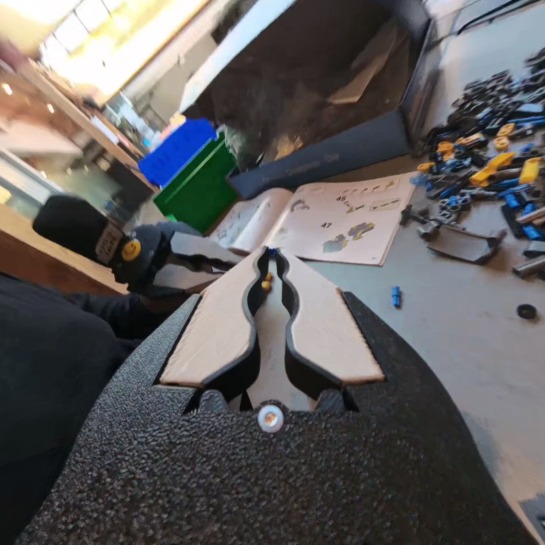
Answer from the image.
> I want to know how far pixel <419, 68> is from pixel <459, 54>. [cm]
15.5 cm
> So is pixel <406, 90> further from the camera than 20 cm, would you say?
yes
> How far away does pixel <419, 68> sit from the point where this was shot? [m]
0.264 m
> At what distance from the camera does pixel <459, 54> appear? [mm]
337 mm
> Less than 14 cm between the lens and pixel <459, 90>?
no
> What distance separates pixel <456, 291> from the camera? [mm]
158 mm
